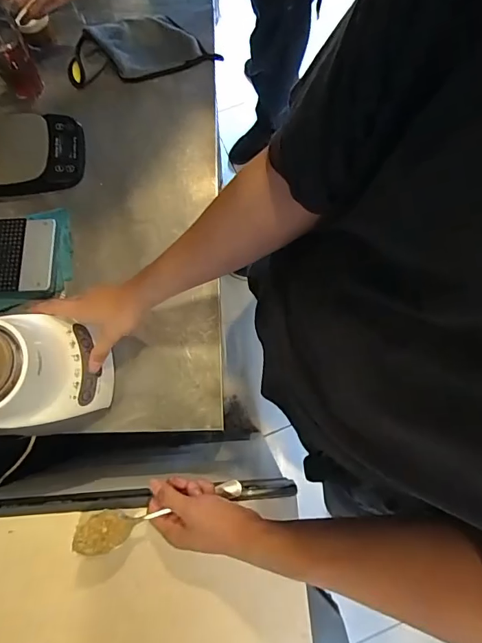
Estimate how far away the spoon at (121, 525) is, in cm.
51.4
